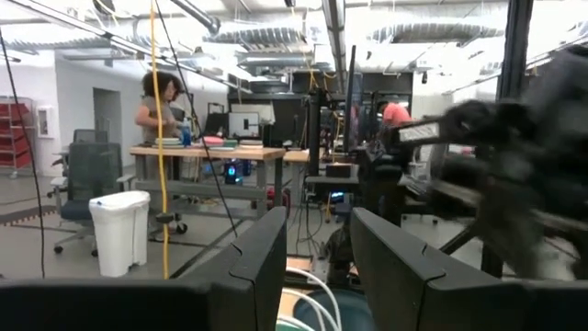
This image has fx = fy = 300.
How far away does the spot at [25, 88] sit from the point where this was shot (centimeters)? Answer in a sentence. Seen from the camera, the spot at [25, 88] lies at a depth of 494.7 centimeters.
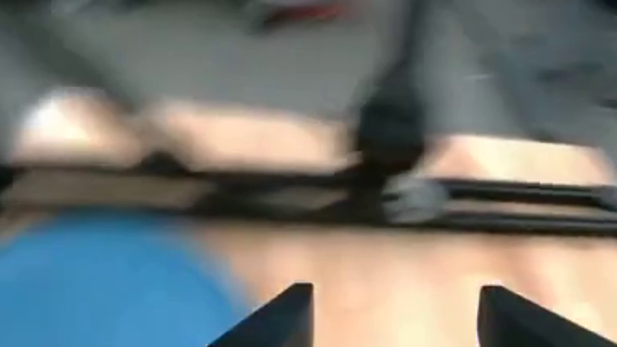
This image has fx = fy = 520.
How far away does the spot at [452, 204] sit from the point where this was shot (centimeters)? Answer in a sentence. Seen from the camera, the spot at [452, 204] lies at a depth of 58.0 centimeters.
